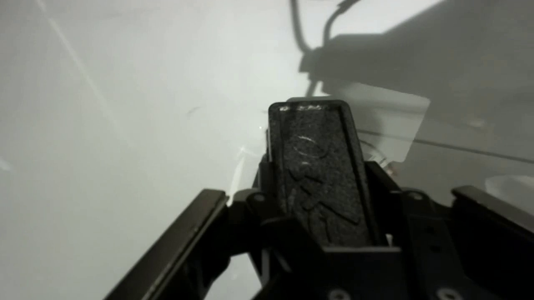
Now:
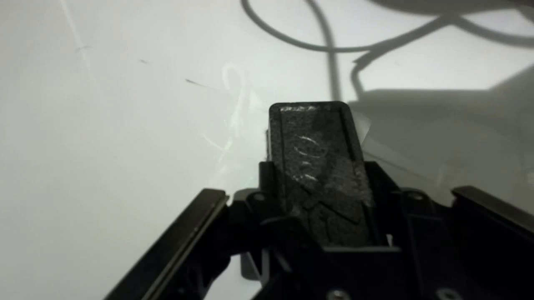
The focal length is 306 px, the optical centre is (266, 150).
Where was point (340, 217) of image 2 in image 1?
moved
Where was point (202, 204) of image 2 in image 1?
on the gripper
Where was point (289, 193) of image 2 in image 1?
moved
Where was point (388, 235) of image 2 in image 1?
on the gripper
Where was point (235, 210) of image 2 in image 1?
on the gripper
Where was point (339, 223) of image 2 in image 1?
moved
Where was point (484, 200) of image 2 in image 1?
on the gripper
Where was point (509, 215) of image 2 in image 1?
on the gripper
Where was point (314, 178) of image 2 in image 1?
moved
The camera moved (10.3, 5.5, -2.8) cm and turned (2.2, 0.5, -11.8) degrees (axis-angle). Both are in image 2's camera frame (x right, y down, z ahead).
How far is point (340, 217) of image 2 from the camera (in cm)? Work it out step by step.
Match in image 1: it moved, so can't triangulate
Estimated depth ≈ 13.6 cm
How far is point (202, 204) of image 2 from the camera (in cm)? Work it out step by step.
Match in image 1: it moves with the camera, so can't triangulate
Estimated depth ≈ 11.7 cm
